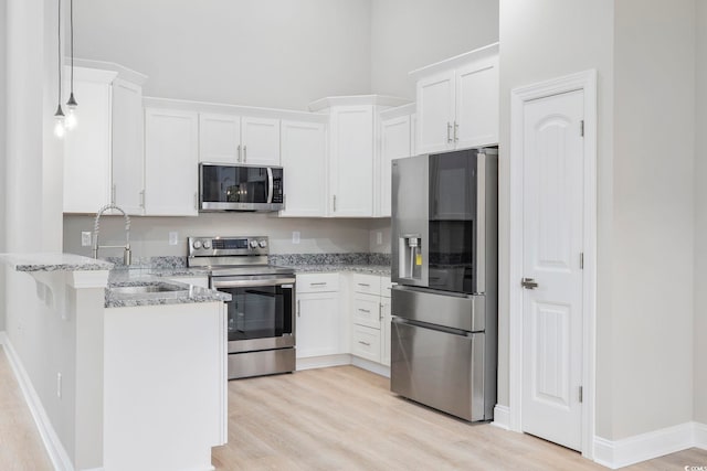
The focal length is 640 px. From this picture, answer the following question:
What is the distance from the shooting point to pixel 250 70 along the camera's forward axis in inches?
241

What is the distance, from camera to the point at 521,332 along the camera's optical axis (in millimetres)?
3869

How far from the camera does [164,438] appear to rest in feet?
10.1

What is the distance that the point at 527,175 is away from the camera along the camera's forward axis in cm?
384

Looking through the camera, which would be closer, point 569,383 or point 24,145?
point 569,383

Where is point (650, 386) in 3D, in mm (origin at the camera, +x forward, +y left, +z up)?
(3514, -1630, -831)

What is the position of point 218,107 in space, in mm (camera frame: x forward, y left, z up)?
(5551, 1174, 1112)

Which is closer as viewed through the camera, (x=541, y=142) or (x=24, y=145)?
(x=541, y=142)

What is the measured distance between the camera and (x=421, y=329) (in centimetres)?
443

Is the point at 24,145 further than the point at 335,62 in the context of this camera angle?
No

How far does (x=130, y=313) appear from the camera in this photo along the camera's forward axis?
300 cm

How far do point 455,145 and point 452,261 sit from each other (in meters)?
0.93

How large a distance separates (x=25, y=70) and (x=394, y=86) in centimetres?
328

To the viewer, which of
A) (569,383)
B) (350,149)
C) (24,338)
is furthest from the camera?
(350,149)

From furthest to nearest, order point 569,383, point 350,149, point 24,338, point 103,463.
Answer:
point 350,149 → point 24,338 → point 569,383 → point 103,463

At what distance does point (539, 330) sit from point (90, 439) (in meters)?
2.47

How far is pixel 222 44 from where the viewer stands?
6.00 m

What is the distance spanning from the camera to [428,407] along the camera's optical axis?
445cm

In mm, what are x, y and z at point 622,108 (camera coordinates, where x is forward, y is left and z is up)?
(3379, -1421, 671)

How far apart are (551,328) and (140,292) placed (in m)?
2.41

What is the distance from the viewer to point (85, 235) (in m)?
5.28

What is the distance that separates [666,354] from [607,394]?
1.68ft

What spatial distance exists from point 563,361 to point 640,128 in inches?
53.1
